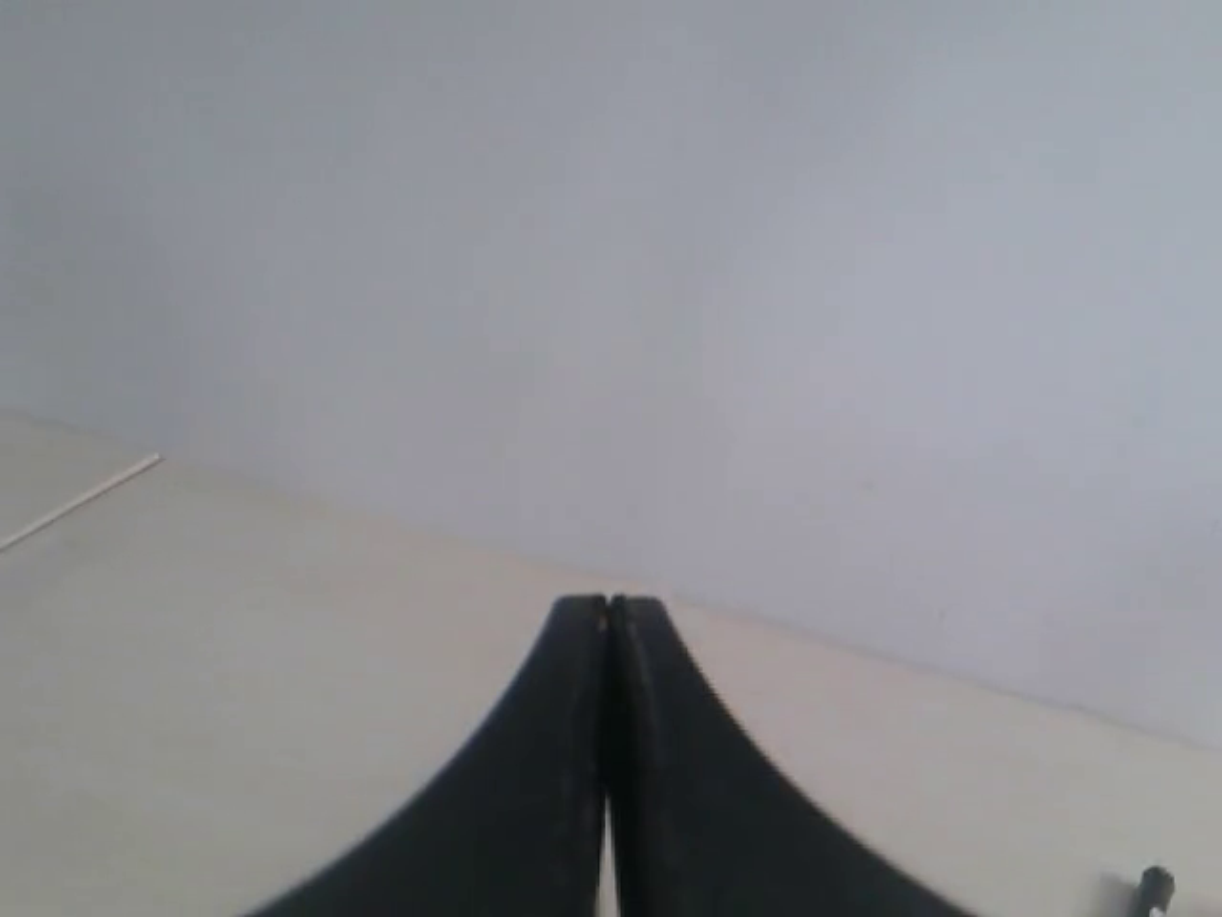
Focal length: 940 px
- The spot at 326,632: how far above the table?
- Measured up from the table, the spot at 326,632 is at 0.0 cm.
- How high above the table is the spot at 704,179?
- The spot at 704,179 is 30.7 cm above the table.
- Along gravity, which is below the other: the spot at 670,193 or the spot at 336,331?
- Of the spot at 670,193 and the spot at 336,331, the spot at 336,331 is lower.
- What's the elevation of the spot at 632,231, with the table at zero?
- Relative to the table, the height of the spot at 632,231 is 26.3 cm.
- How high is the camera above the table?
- The camera is 32.0 cm above the table.
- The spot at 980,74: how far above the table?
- Measured up from the table, the spot at 980,74 is at 40.3 cm.
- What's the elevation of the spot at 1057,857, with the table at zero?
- Measured up from the table, the spot at 1057,857 is at 0.0 cm.
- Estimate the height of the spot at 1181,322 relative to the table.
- Measured up from the table, the spot at 1181,322 is at 29.6 cm.
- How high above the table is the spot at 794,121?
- Relative to the table, the height of the spot at 794,121 is 35.3 cm.
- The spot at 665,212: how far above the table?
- Relative to the table, the height of the spot at 665,212 is 28.1 cm.
